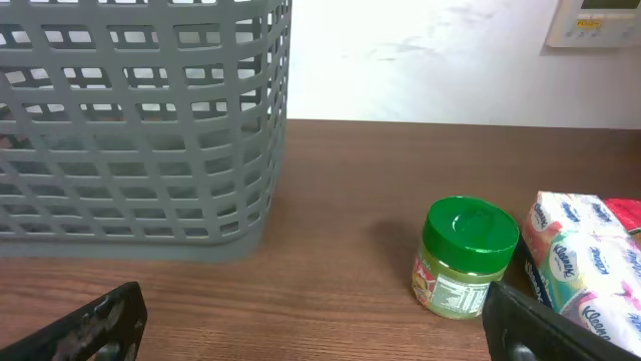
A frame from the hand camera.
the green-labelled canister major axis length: 10 centimetres.
